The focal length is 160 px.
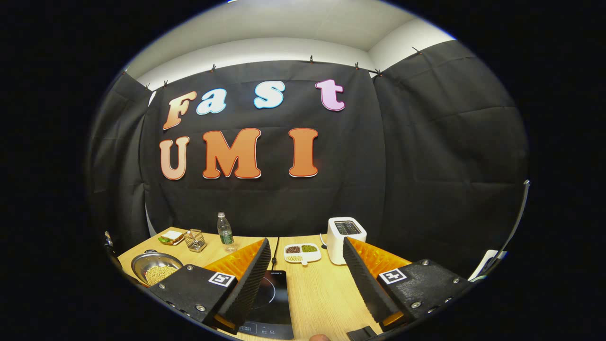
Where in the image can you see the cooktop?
(272, 300)

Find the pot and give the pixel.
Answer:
[153,267]

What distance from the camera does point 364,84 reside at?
2.930ft

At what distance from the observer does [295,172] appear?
864 mm

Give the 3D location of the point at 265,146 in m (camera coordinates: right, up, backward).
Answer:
(-0.213, 0.176, -0.828)

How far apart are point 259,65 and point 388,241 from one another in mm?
1690

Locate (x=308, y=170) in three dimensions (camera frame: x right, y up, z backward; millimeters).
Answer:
(29, 22, -874)

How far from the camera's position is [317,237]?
29.67 inches

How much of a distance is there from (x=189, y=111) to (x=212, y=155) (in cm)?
45.8

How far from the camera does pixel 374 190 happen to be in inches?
36.34

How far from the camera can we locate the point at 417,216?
65.1cm

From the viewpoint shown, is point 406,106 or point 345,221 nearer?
point 345,221

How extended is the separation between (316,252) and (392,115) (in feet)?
3.382

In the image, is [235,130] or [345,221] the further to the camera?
[235,130]

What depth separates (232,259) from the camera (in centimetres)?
9.6

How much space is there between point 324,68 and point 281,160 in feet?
2.737

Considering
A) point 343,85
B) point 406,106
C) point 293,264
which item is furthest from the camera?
point 343,85

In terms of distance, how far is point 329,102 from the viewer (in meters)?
0.871

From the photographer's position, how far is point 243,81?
79.6cm
